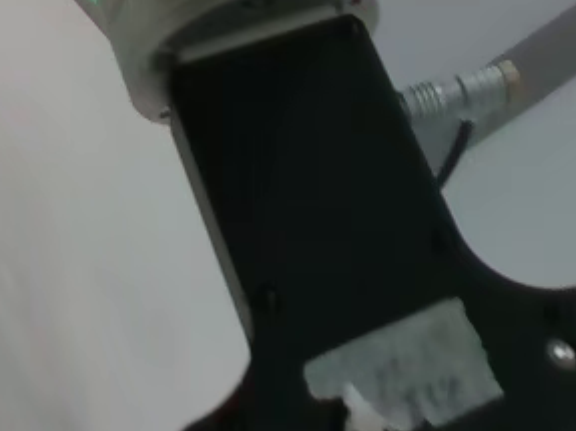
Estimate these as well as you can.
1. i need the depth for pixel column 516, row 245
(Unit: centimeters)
87 cm.
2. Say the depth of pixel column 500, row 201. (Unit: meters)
0.89 m.
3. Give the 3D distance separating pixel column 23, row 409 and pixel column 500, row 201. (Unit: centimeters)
57 cm.
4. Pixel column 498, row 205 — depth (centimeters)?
89 cm.
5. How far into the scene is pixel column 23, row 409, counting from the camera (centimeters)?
38 cm.
